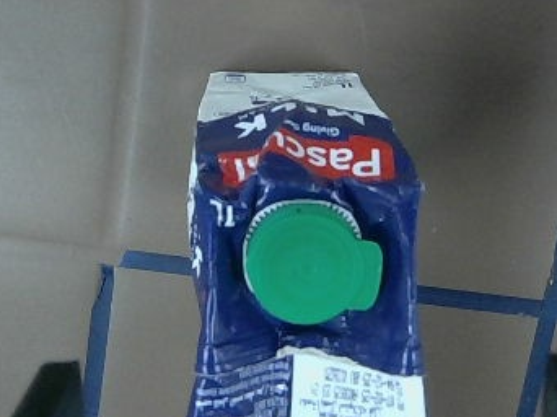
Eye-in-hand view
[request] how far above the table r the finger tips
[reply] about 22.8cm
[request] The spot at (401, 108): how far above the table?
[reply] about 0.0cm
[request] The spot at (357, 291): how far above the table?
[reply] about 18.9cm
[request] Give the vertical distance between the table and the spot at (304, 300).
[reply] about 18.9cm
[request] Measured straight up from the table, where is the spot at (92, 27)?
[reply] about 0.0cm
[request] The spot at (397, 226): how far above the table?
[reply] about 18.6cm
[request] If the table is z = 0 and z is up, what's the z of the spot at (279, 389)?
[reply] about 18.3cm
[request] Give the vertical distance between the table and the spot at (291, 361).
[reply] about 18.4cm
